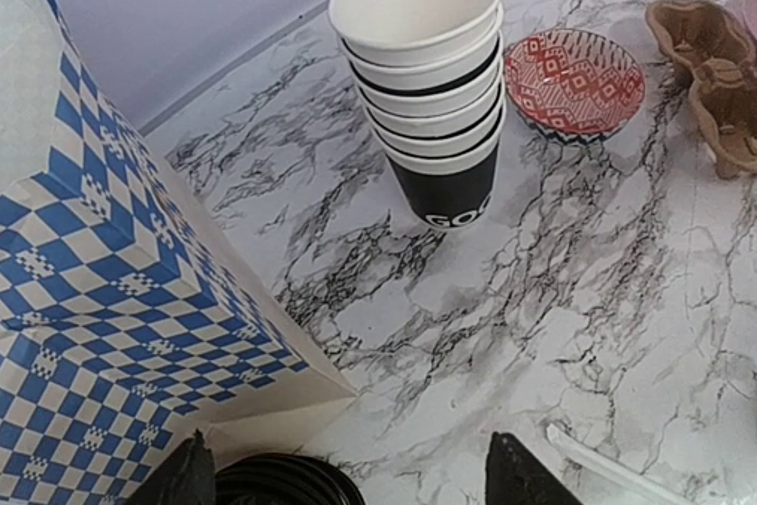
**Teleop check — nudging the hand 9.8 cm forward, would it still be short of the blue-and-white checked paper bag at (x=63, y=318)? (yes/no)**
no

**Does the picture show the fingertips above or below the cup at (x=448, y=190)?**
below

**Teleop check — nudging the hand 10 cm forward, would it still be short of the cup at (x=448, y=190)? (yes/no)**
yes

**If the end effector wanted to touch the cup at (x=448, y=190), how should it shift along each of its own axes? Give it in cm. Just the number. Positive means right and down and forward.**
6.5, 4.0, 23.2

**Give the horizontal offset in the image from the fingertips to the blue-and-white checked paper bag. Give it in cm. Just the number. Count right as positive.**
-10.1

